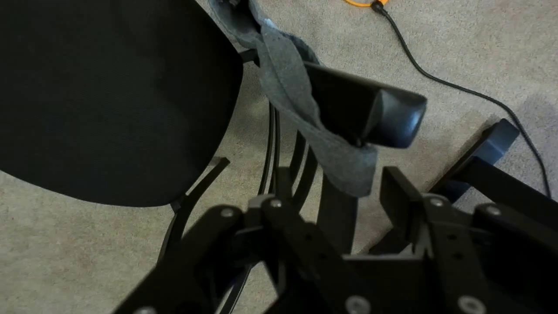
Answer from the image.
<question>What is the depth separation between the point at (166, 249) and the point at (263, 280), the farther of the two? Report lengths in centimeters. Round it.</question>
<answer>67 centimeters</answer>
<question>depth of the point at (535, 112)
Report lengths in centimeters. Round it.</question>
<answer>103 centimeters</answer>
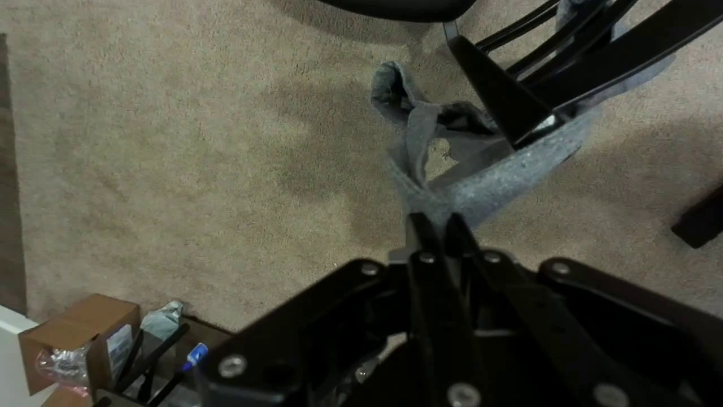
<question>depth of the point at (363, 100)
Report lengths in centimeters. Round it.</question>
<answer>111 centimeters</answer>
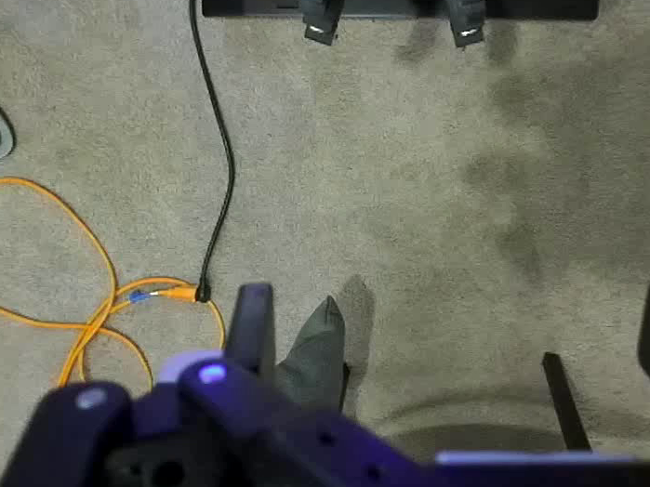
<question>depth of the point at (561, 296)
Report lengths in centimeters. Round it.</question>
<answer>124 centimeters</answer>
